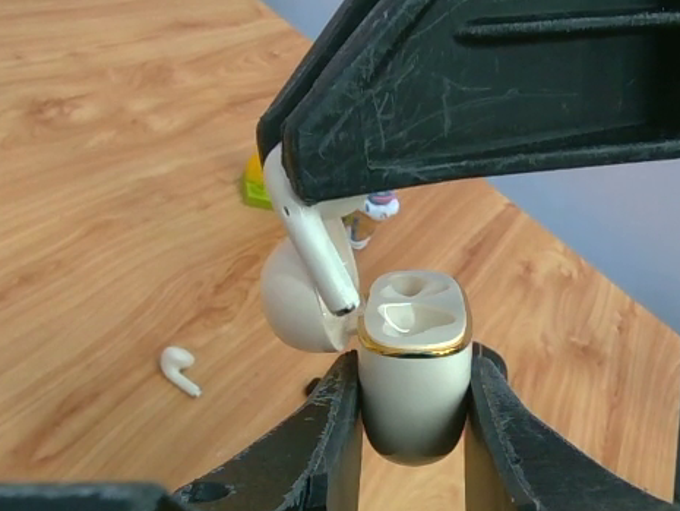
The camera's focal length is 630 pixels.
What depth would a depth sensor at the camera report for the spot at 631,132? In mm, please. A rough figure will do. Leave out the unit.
115
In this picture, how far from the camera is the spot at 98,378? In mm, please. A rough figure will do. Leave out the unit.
349
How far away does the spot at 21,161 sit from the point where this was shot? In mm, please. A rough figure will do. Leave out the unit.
435
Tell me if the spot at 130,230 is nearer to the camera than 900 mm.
yes
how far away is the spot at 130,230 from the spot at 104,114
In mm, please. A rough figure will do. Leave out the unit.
120
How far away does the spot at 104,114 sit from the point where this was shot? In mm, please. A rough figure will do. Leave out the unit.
504
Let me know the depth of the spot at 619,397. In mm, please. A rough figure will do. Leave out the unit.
544
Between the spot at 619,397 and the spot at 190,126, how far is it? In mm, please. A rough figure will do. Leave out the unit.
441
